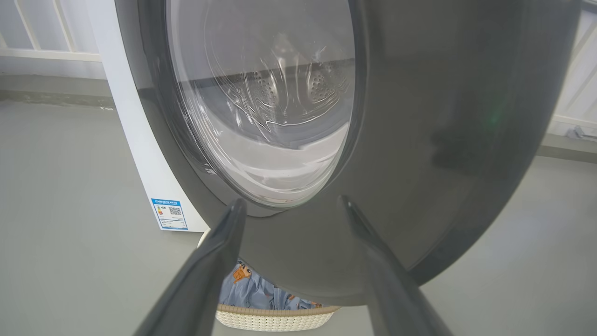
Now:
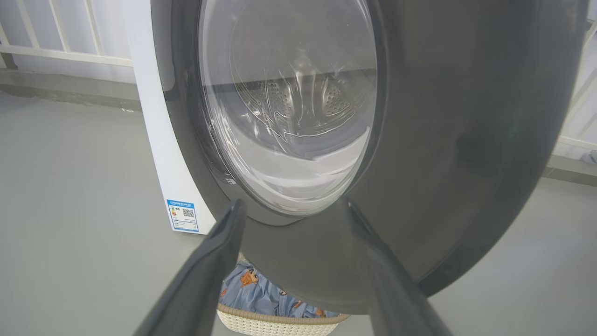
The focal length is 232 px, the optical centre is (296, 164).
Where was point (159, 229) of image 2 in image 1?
[147, 229]
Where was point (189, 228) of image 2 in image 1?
[178, 227]
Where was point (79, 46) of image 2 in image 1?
[50, 44]
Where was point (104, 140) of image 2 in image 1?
[83, 141]
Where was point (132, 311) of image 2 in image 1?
[123, 315]
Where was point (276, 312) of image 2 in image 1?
[271, 305]
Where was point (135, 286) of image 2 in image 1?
[125, 290]
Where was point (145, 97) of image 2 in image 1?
[117, 92]
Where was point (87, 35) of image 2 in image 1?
[57, 31]
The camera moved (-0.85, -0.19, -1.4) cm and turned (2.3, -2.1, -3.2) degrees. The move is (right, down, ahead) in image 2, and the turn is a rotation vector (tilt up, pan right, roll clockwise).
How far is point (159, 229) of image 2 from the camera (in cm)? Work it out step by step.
In image 1: (147, 229)
Lens distortion: small
Without the rotation = (147, 229) rotated by (-2.3, 2.1, 3.2) degrees = (154, 229)
Parallax in x = 154 - 159 = -5 px, too small to triangulate
Estimated depth ≈ 62.4 cm
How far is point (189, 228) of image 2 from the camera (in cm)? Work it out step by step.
In image 1: (178, 227)
Lens distortion: small
Without the rotation = (178, 227) rotated by (-2.3, 2.1, 3.2) degrees = (184, 229)
Parallax in x = 184 - 189 = -5 px, too small to triangulate
Estimated depth ≈ 59.5 cm
